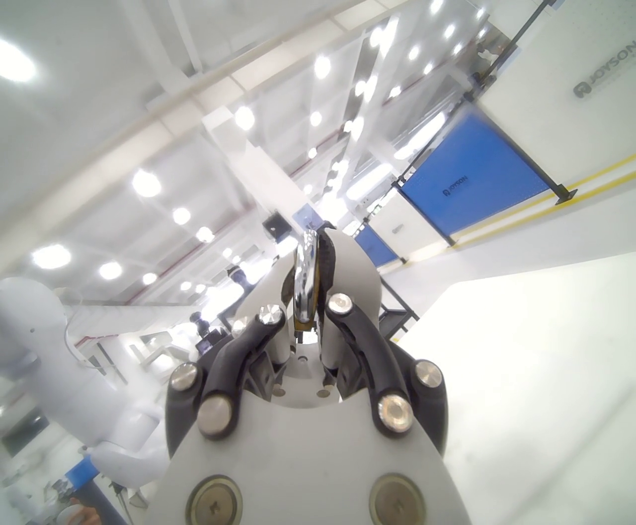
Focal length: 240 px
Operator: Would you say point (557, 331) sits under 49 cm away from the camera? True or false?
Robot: true
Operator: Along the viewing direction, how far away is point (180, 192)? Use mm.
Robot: 3487 mm
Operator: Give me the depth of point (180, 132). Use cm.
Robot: 246.1 cm
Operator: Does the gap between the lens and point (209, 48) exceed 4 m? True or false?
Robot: false
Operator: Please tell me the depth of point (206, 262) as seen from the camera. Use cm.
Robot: 545.5 cm
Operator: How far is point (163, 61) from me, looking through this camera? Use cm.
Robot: 219.7 cm
